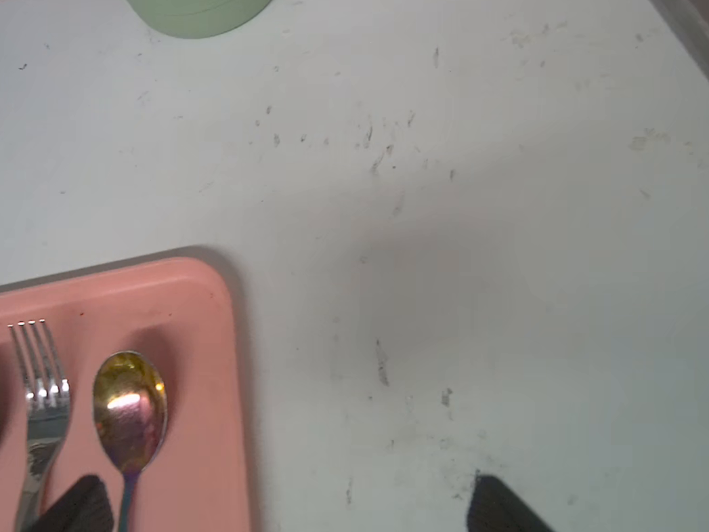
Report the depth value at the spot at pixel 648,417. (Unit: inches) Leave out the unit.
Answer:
8.9
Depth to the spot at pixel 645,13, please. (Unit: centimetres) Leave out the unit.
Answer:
31.2
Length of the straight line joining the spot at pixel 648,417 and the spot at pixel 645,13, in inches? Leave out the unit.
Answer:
9.2
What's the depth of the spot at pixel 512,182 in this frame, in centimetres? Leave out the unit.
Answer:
27.1
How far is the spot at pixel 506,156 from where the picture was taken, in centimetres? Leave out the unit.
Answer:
27.7
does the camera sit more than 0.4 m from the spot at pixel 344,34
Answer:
no
